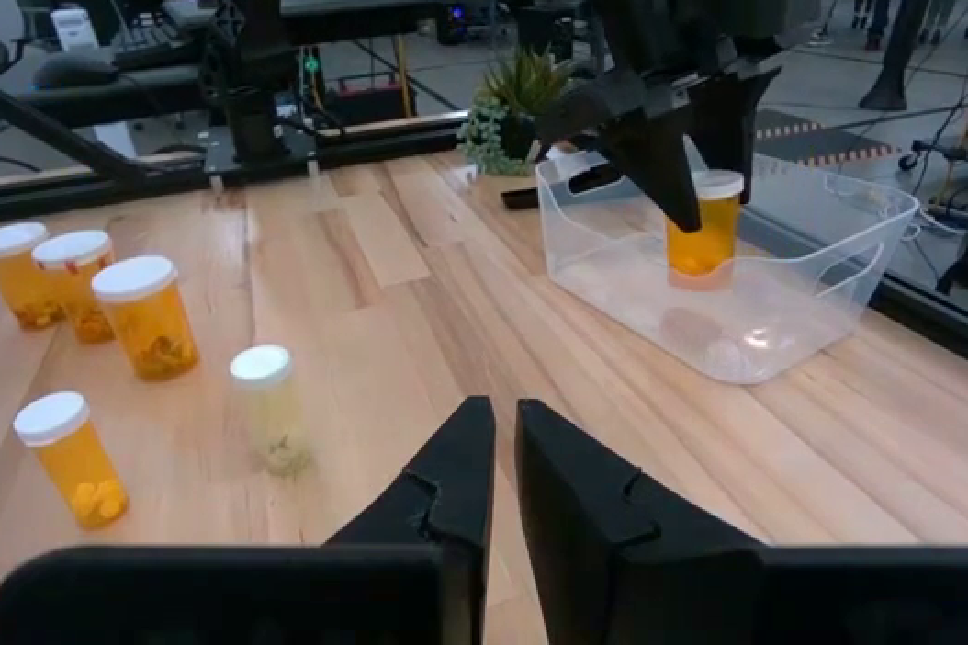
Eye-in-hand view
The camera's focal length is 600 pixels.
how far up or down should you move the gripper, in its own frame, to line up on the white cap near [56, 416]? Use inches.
down by 2.8
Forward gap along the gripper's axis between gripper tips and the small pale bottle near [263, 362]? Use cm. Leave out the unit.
15.5
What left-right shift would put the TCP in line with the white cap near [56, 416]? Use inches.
left by 7.1
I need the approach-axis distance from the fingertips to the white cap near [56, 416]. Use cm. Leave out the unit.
12.3
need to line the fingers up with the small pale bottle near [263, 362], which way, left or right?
left
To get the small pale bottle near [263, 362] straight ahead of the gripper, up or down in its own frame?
down
